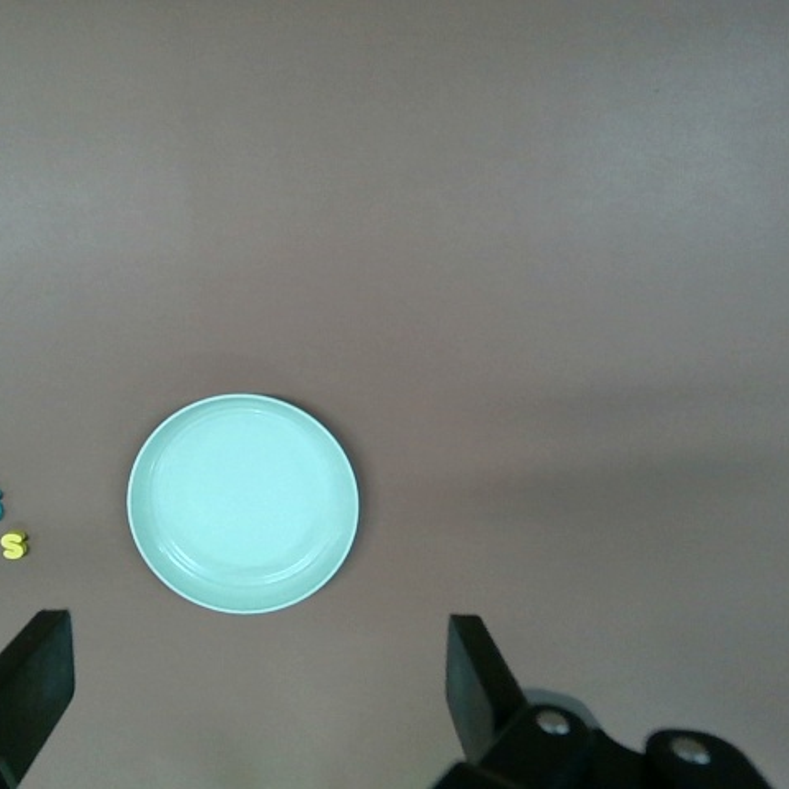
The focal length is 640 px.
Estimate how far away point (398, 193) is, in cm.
51.7
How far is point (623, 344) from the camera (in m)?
0.54
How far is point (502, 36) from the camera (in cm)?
49.3
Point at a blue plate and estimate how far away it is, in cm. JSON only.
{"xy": [244, 492], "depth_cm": 56.4}
